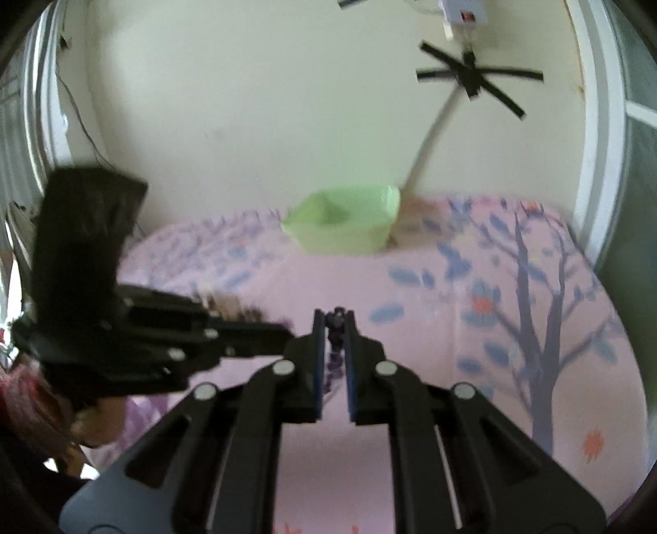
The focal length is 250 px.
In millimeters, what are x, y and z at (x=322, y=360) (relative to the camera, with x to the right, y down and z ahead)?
(-4, 35, 83)

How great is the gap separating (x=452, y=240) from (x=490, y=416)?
0.343m

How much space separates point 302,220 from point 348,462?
0.374 m

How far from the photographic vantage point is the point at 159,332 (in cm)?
9.5

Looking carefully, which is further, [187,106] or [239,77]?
[187,106]

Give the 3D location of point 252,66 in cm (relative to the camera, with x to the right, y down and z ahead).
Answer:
(-15.6, -37.4, 36.6)

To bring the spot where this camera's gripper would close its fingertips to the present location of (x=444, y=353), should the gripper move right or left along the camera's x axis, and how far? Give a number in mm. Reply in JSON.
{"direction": "right", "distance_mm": 103}

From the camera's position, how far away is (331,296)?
1.011 feet

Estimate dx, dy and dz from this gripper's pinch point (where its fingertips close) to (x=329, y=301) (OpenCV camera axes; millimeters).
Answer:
(-5, 14, 173)

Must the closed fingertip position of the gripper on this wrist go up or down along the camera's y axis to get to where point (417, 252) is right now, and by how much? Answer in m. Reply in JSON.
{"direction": "up", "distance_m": 0.047}

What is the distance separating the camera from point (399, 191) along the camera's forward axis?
45.5 centimetres

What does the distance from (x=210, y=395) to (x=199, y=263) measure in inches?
17.73

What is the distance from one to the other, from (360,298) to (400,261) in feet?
0.285

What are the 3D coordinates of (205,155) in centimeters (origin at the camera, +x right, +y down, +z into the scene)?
(-30.8, -25.1, 51.9)

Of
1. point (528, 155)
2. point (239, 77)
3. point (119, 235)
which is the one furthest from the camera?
point (239, 77)

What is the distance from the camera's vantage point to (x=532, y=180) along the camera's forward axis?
34.7 centimetres

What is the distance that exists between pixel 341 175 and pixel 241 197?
0.850 ft

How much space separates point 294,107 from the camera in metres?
0.407

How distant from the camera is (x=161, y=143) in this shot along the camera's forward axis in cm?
52.0

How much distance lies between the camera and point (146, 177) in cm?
60.8

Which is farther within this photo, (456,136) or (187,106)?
(187,106)

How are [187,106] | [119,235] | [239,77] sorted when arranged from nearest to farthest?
[119,235] → [239,77] → [187,106]

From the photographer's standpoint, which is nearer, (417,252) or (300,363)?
(300,363)

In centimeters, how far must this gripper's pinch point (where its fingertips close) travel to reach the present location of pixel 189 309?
9.3

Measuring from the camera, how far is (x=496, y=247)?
1.042 ft

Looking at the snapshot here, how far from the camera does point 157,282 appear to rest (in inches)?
16.63

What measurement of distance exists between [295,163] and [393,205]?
212 millimetres
